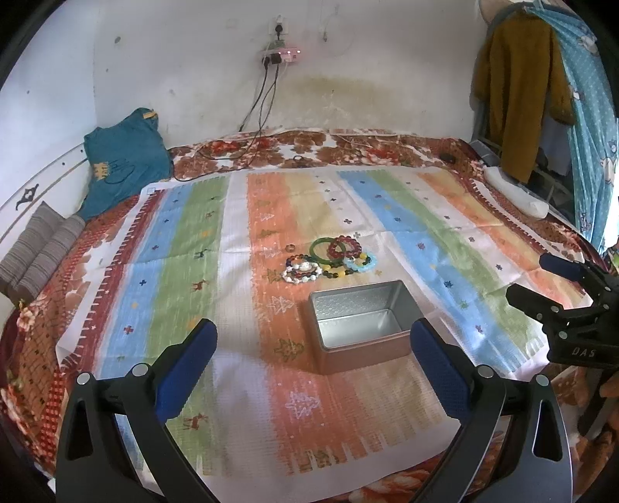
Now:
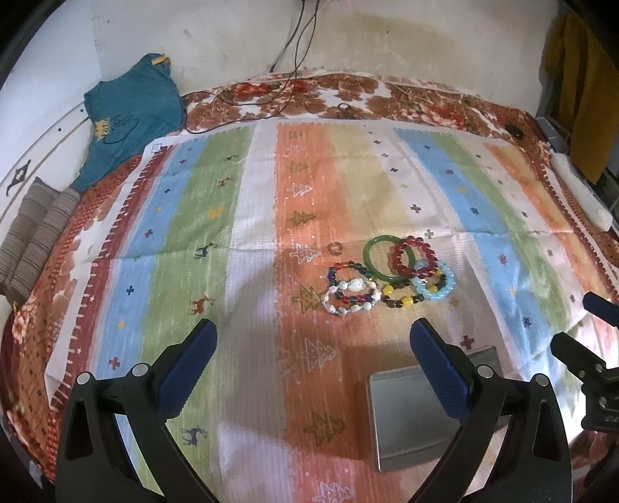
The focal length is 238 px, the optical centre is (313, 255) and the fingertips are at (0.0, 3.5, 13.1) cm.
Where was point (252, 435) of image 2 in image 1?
[237, 357]
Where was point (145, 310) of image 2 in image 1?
[155, 294]
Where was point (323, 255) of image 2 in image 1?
[282, 252]
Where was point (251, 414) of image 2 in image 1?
[236, 344]
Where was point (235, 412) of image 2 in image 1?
[224, 344]
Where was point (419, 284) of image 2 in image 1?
[349, 263]
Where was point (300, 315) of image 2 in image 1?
[268, 284]
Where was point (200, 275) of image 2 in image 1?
[198, 268]
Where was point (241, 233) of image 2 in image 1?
[225, 243]
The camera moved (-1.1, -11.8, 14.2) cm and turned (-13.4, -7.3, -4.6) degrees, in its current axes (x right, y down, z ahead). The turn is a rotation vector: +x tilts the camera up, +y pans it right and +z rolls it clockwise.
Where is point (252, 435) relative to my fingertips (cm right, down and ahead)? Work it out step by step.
Match in image 1: (237, 357)
Lens distortion: too large to triangulate
Estimated depth ≈ 18.0 cm
Right of the camera ≈ -6.1 cm
Down from the camera ≈ 17.8 cm
From the fingertips = (right, down, depth) − fingertips = (-6.1, 17.8, 18.0) − (0.0, 3.5, 13.1) = (-6.1, 14.3, 4.9) cm
Between the fingers? no
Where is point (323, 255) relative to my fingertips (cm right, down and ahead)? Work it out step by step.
Match in image 1: (282, 252)
Lens distortion: small
Corrected for the turn = (282, 252) rotated by (13.4, 7.3, 4.6) degrees = (315, 194)
Parallax in y = 194 − 255 = -61 px
Pixels from centre = 194 − 255 = -61 px
Depth = (focal length × move down − pixels from centre × move ahead) ÷ parallax = (238 × (-11.8) − (-61) × 14.2) ÷ (-61) = (-2808.4 − (-866.2)) ÷ (-61) = -1942.2 ÷ (-61) = 31.8 cm
Right of the camera = (x − centre x) × depth ÷ focal length = (323 − 313) × 31.8 ÷ 238 = 1.3 cm
Down from the camera = (y − centre y) × depth ÷ focal length = (255 − 255) × 31.8 ÷ 238 = 0.0 cm
From the fingertips = (right, down, depth) − fingertips = (1.3, 0.0, 31.8) − (0.0, 3.5, 13.1) = (1.3, -3.5, 18.7) cm
Between the fingers? no
